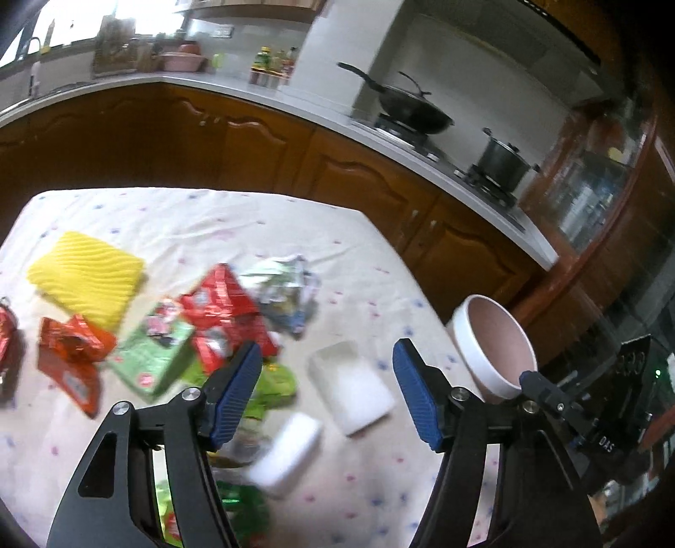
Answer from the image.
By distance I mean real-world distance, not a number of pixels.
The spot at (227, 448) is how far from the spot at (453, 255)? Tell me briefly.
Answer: It comes to 86 cm.
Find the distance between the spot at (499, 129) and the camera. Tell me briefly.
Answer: Depth: 89 cm.
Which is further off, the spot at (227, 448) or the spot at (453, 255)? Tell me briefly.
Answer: That's the spot at (453, 255).
